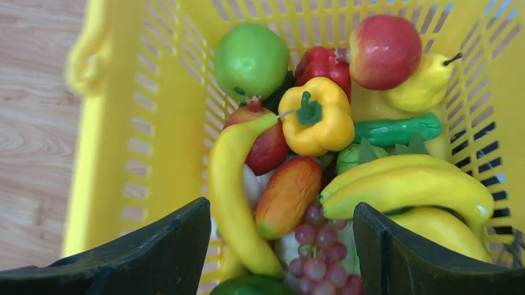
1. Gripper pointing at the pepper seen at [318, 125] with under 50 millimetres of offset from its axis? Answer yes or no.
No
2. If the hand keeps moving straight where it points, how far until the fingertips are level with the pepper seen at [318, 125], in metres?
0.136 metres
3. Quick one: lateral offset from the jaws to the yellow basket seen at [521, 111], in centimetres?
Right: 18.4 centimetres
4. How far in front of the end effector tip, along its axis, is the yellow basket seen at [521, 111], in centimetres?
10.7 centimetres
